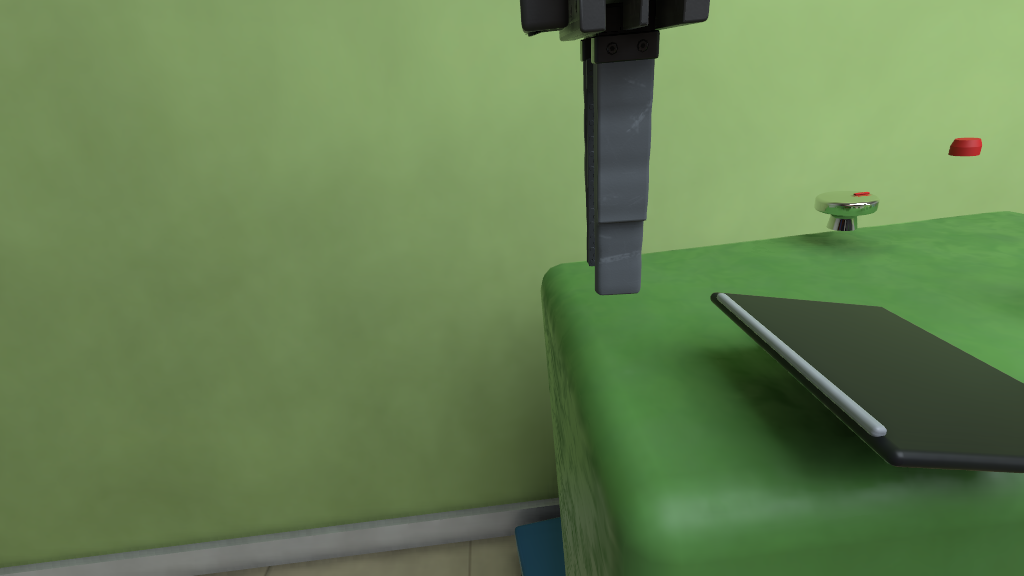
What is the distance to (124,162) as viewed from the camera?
0.78 meters

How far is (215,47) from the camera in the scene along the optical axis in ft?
2.36

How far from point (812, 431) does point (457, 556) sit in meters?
1.02

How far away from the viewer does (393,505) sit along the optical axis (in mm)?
1096

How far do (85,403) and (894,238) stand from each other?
1.38m

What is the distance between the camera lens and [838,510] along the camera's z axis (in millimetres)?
239

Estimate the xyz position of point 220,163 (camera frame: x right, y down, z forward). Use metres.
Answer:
(-0.486, -0.208, 0.784)

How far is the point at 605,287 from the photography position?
260 mm

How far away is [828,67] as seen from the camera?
78.2 cm

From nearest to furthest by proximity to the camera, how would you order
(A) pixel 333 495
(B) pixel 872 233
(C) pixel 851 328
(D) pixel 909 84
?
1. (C) pixel 851 328
2. (B) pixel 872 233
3. (D) pixel 909 84
4. (A) pixel 333 495

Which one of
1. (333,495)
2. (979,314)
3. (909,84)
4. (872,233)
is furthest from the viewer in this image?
(333,495)

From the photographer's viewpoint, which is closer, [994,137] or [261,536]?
[994,137]

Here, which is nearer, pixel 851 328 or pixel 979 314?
pixel 851 328

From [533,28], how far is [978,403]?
272mm

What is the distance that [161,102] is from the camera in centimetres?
74.4

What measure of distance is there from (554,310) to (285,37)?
2.001 feet

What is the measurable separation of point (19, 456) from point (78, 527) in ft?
0.70

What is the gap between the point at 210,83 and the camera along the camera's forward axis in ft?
2.42

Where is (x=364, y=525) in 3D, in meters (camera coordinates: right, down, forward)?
(-0.345, 0.556, 1.102)

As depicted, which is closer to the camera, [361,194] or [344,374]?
[361,194]

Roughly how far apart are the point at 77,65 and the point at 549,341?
83.2 centimetres

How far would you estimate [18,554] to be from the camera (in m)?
1.09

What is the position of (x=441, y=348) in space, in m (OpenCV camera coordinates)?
(-0.141, 0.121, 0.944)
